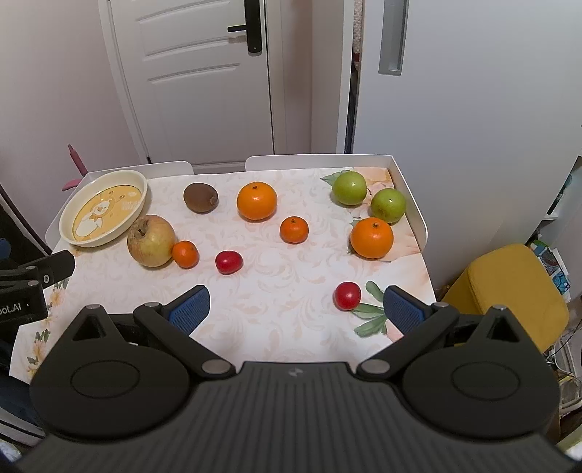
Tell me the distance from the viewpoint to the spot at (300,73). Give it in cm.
Roughly 113.2 centimetres from the viewpoint.
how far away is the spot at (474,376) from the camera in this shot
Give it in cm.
Approximately 4.5 centimetres.
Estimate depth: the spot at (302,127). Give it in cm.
134.7 centimetres from the camera.
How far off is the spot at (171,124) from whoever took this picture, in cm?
About 128.5 centimetres from the camera.
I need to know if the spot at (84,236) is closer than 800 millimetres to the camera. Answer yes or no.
yes
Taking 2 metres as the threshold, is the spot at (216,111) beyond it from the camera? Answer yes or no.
no
